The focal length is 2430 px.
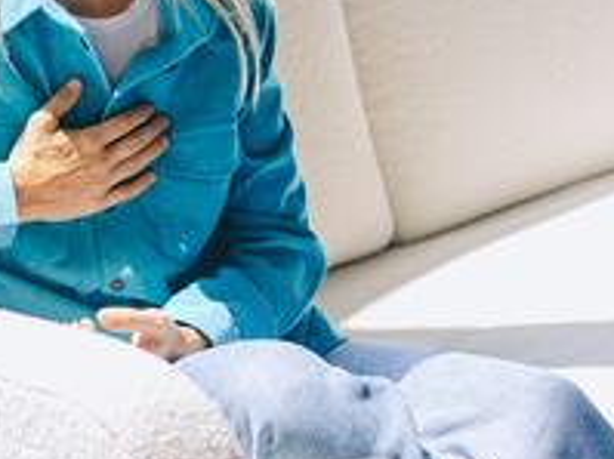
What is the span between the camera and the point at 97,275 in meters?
2.32

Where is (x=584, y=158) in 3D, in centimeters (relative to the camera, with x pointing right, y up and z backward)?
(40, 10, -357)

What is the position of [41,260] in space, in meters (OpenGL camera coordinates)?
(-0.25, -0.03, -2.29)

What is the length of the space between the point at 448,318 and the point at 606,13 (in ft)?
3.22

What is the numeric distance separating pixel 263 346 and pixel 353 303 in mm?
707

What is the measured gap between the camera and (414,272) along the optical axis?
304cm

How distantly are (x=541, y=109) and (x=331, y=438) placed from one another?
1.45 metres

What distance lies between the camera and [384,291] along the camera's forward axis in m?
2.96

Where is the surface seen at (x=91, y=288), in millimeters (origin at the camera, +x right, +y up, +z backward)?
(-205, -56, -2315)

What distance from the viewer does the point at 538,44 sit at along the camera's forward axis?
3484mm

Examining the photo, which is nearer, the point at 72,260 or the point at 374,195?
the point at 72,260

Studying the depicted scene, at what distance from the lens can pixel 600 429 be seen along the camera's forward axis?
7.12 ft

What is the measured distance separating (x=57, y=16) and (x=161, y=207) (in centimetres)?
22

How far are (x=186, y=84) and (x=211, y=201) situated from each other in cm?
12

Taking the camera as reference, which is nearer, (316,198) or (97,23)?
(97,23)

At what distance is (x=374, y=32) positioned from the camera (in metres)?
3.18

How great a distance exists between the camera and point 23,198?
219cm

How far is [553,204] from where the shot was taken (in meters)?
3.44

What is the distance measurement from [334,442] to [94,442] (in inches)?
14.7

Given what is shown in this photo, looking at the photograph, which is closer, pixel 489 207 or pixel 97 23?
pixel 97 23

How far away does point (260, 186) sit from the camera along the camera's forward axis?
2.42 meters
